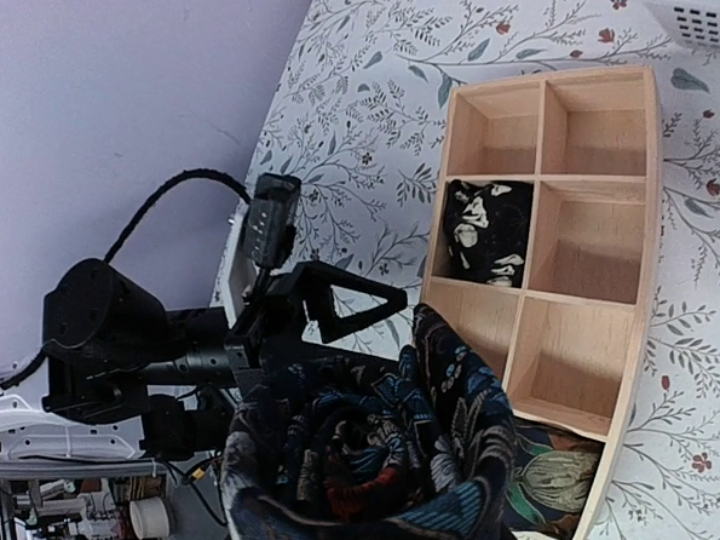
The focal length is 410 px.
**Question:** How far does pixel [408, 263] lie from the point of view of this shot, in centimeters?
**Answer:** 38.2

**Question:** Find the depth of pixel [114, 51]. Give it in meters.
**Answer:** 0.481

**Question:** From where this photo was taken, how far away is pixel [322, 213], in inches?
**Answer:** 18.9

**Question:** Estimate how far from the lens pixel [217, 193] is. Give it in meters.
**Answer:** 0.666

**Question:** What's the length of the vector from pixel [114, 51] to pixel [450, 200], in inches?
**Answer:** 21.4

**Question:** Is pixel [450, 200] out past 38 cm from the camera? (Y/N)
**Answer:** N

